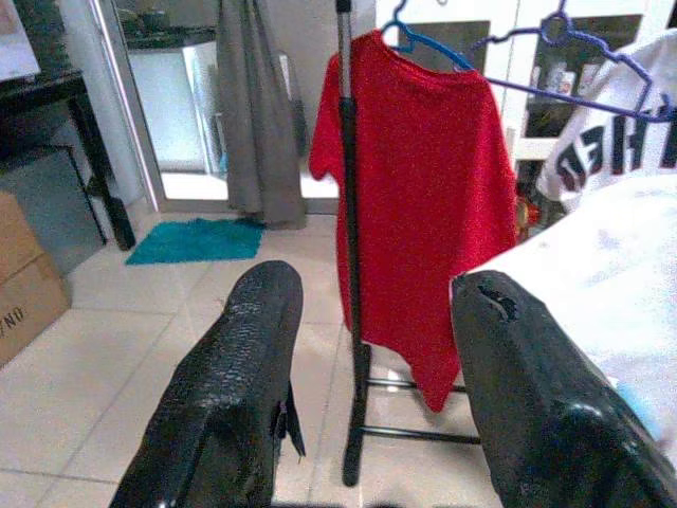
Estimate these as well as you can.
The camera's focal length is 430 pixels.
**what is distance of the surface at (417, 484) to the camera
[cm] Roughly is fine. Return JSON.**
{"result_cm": 86}

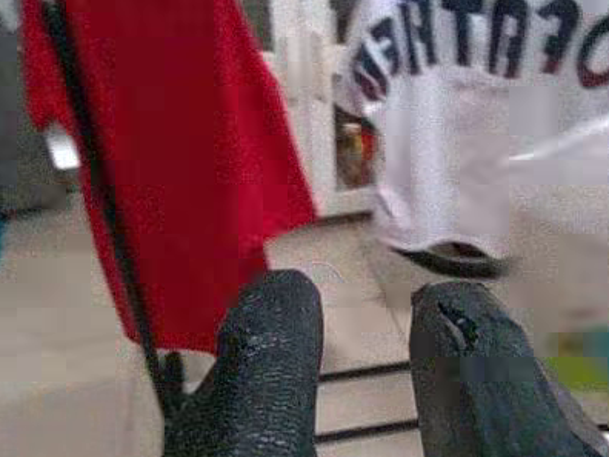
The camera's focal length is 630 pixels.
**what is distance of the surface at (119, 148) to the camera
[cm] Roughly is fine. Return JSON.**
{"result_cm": 75}

